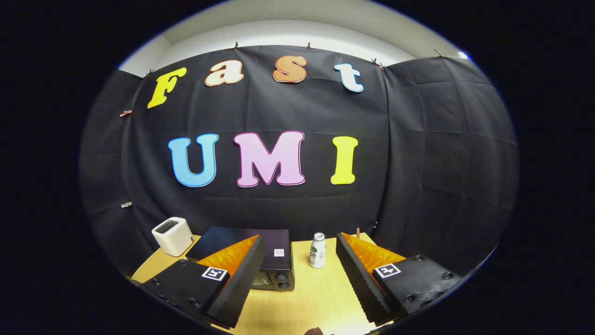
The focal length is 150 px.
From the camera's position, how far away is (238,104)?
67.2 cm

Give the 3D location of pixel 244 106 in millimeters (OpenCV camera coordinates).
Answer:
(-292, -401, 681)

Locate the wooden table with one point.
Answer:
(320, 298)

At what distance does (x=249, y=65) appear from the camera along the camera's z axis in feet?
2.027

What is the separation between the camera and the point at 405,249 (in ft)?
2.453

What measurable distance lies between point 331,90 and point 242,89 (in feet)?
1.654

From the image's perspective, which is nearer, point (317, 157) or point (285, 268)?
point (285, 268)

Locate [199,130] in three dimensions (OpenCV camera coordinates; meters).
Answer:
(-0.542, -0.264, 0.649)

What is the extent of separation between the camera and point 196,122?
24.99 inches

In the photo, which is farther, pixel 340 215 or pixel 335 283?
pixel 340 215

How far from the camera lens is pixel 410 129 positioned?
749 millimetres

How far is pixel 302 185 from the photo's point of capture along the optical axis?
0.820m

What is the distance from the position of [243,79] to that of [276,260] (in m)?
0.943

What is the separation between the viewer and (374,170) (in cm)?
90.8

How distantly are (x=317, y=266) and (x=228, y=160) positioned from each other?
0.693m

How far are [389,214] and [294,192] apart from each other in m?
0.698

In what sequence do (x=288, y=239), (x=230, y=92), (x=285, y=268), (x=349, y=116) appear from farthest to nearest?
(x=349, y=116) → (x=230, y=92) → (x=288, y=239) → (x=285, y=268)

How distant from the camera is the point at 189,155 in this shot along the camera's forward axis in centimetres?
66.0
